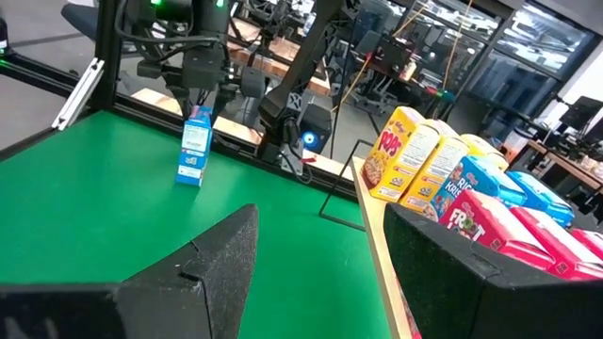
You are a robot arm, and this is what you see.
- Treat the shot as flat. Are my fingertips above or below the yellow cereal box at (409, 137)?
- Below
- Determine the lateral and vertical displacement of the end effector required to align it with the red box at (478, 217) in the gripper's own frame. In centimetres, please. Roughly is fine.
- Right 13 centimetres / down 7 centimetres
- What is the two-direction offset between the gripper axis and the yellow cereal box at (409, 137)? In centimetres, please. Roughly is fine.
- Right 14 centimetres / down 5 centimetres
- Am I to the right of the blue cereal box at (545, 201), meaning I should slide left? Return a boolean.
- False
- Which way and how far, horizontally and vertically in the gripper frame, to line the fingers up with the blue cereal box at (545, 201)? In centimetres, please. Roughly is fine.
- Right 26 centimetres / down 10 centimetres
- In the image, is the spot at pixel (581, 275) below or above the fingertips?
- Below
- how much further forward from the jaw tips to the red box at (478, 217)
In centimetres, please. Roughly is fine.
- 12 centimetres
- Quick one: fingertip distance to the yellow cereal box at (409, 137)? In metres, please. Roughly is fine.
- 0.34 metres
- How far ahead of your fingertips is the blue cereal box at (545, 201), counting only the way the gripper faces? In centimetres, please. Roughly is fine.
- 20 centimetres
